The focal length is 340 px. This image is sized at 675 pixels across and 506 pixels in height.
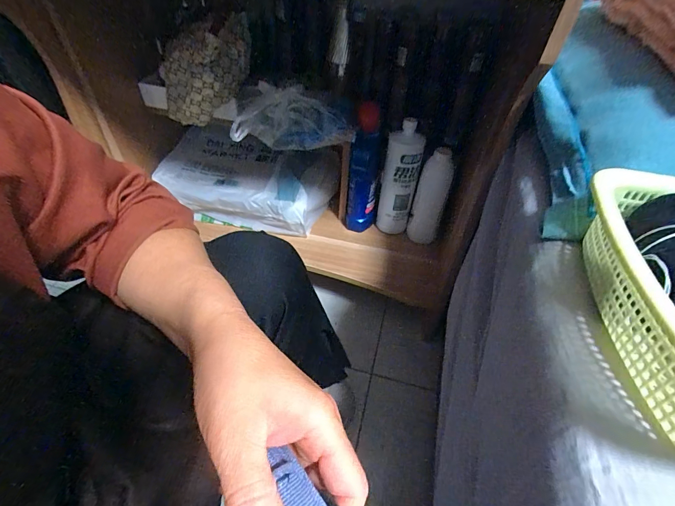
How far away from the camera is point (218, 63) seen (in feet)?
2.048

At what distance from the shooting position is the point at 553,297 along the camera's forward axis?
0.270 metres

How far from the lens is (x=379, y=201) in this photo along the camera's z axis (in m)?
0.782

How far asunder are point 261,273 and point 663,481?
327mm

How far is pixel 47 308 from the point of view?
211 millimetres

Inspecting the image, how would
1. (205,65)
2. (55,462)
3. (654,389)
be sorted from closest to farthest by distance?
(654,389) < (55,462) < (205,65)

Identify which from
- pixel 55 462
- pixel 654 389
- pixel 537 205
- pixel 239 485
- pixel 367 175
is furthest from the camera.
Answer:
pixel 367 175

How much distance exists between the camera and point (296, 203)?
0.751 m

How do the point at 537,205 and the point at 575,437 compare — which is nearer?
the point at 575,437

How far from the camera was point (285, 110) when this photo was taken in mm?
652

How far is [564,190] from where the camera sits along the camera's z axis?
325 mm

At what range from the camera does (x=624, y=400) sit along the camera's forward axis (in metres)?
0.203

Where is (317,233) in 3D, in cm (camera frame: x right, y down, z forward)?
(-4.9, -4.8, 83.2)

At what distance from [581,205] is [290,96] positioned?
51.4 centimetres

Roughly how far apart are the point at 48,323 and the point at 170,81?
0.572 metres

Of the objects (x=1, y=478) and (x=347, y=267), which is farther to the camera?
(x=347, y=267)

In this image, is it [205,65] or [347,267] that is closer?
[205,65]

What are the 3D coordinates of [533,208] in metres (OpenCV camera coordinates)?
(0.201, -0.046, 0.350)

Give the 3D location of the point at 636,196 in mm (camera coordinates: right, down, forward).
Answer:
(236, -45, 269)

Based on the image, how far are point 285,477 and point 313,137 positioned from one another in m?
0.611

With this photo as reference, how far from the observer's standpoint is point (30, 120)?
0.205 metres

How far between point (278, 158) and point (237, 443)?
798 mm

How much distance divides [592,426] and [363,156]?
603mm
